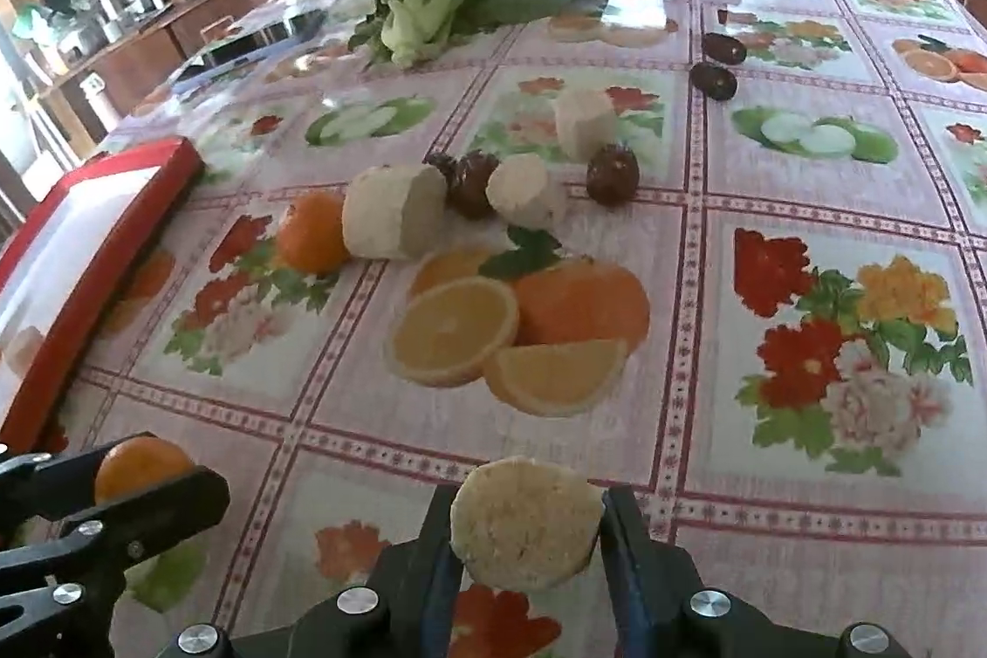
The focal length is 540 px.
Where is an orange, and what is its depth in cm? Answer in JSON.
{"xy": [446, 334], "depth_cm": 18.2}
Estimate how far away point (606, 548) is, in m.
0.097
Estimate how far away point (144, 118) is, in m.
0.395
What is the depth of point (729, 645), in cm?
6.5
